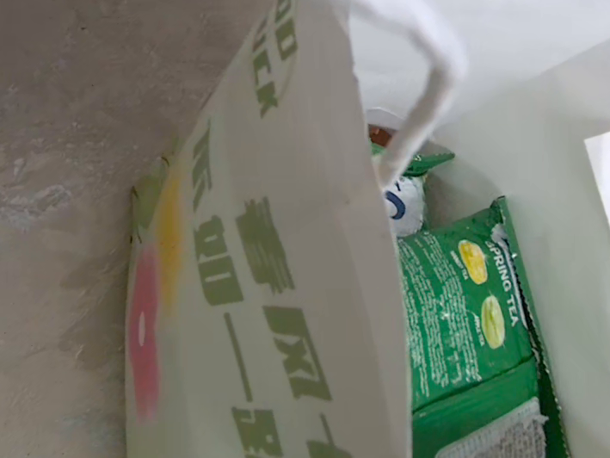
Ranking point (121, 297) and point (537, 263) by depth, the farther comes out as point (121, 297).
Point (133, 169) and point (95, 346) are 0.090 meters apart.
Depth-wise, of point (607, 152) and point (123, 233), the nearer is point (607, 152).
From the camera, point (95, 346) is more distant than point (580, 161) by 0.092 meters.
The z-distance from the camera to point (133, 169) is 0.342 meters.
